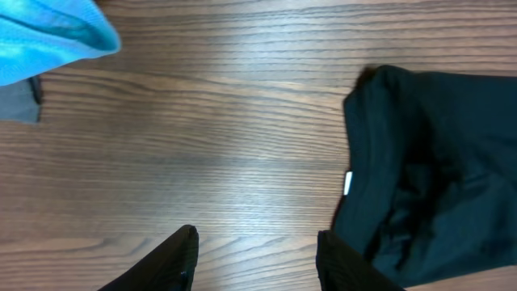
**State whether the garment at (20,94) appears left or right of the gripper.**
Left.

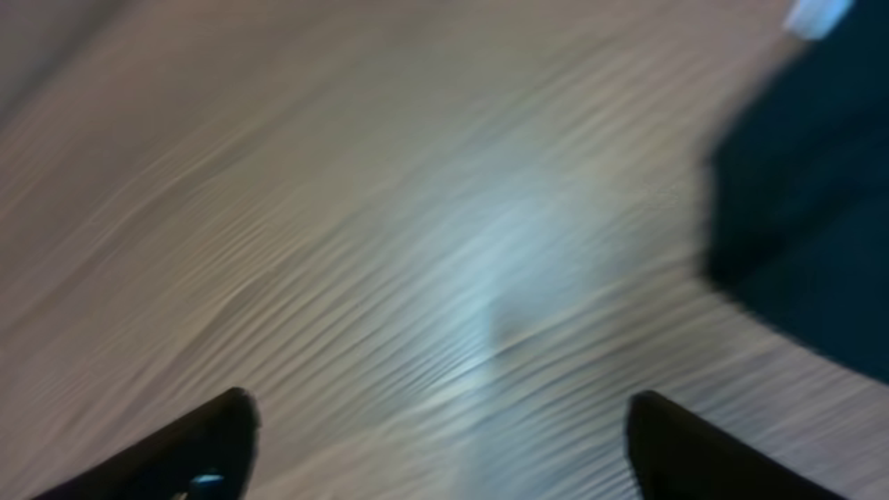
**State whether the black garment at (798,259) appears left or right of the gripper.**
Right.

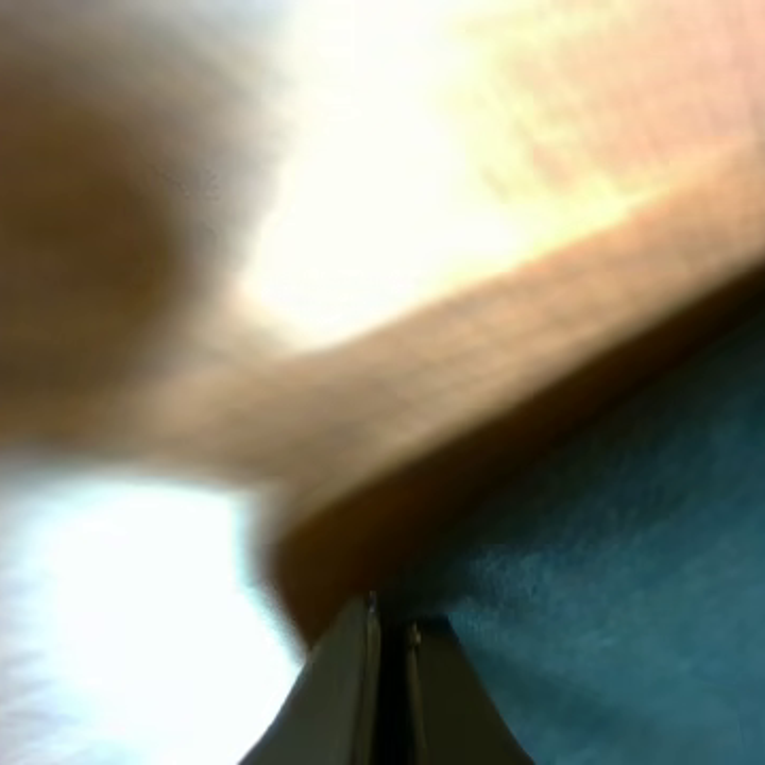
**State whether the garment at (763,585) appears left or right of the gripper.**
Right.

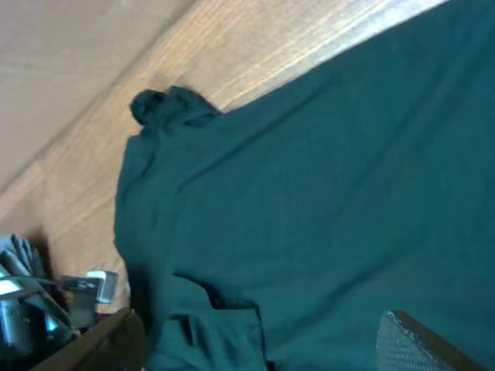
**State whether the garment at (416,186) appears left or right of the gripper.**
Right.

